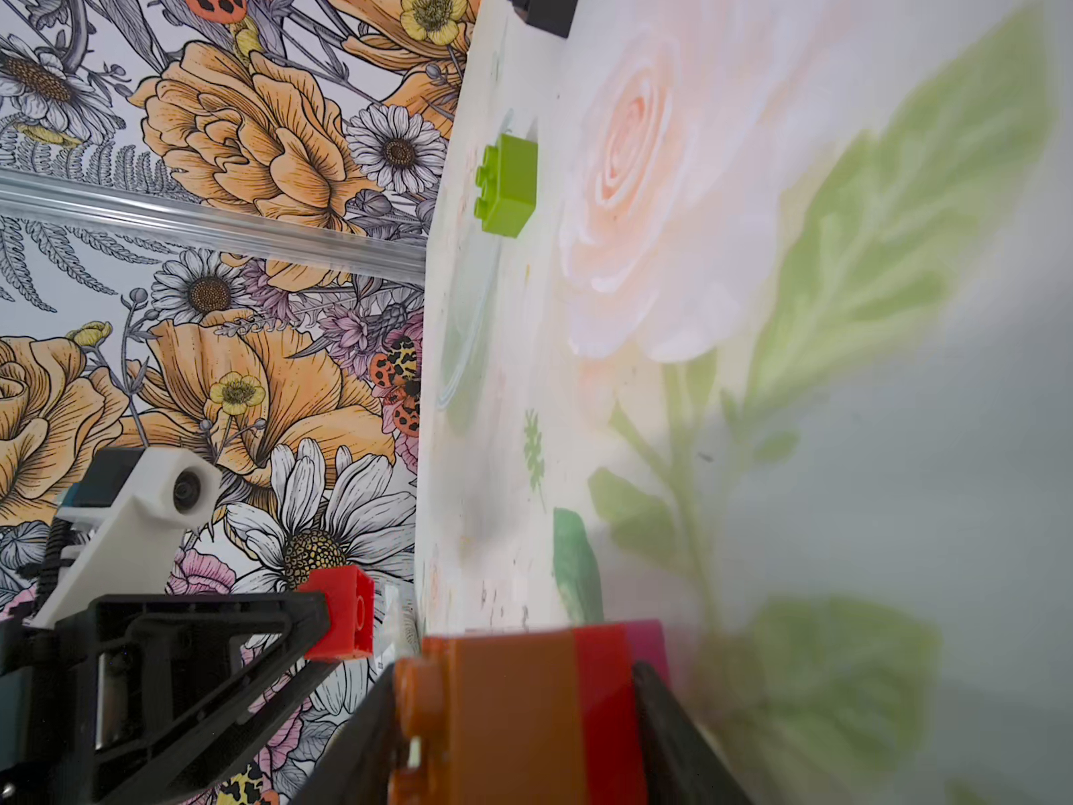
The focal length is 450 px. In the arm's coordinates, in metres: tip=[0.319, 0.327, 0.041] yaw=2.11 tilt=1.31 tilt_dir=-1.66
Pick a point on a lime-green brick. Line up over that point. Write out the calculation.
Lime-green brick: at (509, 169)
Where the gripper would land: (667, 659)
Error right in the image ≈ -0.093 m
Error up in the image ≈ 0.178 m
Image right, in the arm's axes = (cos(yaw), sin(yaw)) = (cos(2.11), sin(2.11)) = (-0.513, 0.858)
Image up, in the arm's axes = (-sin(yaw), cos(yaw)) = (-0.858, -0.513)
Move = error right * image right + error up * image up = -0.093 * (-0.513, 0.858) + 0.178 * (-0.858, -0.513) = (-0.105, -0.171) m
Goal = tip + move = (0.319, 0.327) + (-0.105, -0.171) = (0.214, 0.156) m
Distance to move = sqrt((-0.105)^2 + (-0.171)^2) = 0.201 m
Lined up to begin with (within 0.02 m)? 0.201 >= 0.02, so no
